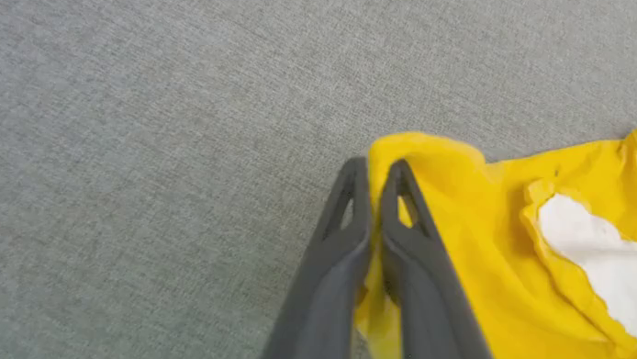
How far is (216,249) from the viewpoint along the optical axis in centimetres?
15.1

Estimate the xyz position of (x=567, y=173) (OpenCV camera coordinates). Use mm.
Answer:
(109, -3, 187)

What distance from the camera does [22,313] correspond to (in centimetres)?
13.5

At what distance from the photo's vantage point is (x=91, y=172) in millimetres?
149

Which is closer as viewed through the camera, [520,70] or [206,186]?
[206,186]

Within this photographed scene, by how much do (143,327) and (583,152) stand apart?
188 millimetres

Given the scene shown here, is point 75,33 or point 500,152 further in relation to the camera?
point 500,152

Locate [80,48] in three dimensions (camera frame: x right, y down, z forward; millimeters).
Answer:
(-83, -46, 160)

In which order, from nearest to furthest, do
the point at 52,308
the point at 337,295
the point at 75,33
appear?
1. the point at 337,295
2. the point at 52,308
3. the point at 75,33

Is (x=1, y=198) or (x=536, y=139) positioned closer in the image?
(x=1, y=198)

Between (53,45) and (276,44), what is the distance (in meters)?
0.078

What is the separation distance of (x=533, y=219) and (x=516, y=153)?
3.9 cm

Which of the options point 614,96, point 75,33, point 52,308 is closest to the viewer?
point 52,308

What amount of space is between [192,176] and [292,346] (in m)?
0.102

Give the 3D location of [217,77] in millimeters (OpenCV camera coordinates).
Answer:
(-38, -38, 168)

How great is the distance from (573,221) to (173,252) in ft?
0.495

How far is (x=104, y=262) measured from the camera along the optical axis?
143 mm

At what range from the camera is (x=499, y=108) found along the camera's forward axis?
19.4cm

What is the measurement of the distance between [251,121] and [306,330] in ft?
0.362

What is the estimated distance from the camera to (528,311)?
14.7cm

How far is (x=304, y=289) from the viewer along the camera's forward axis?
0.242 ft

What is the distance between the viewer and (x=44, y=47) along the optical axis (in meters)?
0.158

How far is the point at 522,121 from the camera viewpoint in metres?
0.194
